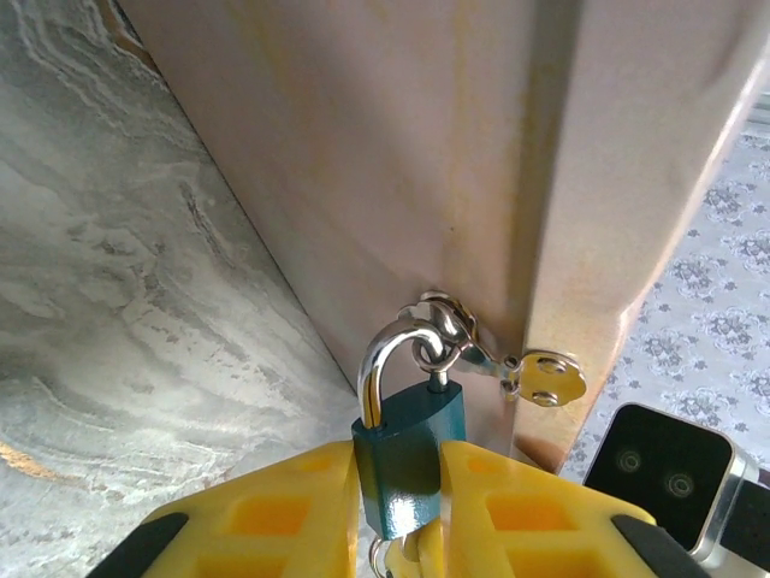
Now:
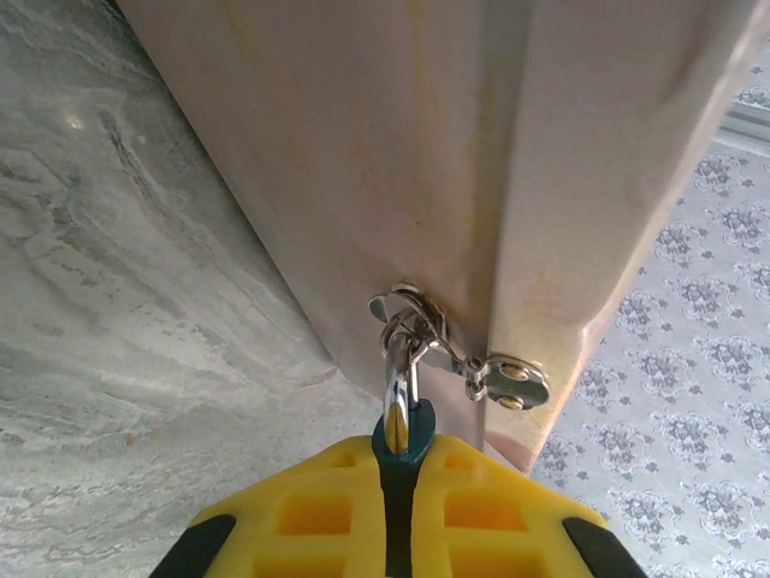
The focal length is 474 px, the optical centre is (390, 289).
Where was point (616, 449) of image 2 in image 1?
hidden
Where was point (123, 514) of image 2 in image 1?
hidden
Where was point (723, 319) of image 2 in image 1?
[717, 293]
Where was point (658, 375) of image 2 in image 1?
[663, 355]
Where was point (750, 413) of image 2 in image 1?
[756, 381]
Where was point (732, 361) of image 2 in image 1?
[731, 333]
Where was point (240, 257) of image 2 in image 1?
[291, 296]
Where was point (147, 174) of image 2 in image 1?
[216, 232]
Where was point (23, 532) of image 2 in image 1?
out of view
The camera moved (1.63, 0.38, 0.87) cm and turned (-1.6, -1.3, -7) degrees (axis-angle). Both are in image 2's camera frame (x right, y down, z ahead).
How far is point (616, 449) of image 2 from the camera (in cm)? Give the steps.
Match in image 1: hidden, so can't triangulate
Depth by eye ≈ 62.7 cm
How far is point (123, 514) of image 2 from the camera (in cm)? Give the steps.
Match in image 1: hidden, so can't triangulate
Depth by eye ≈ 14.4 cm
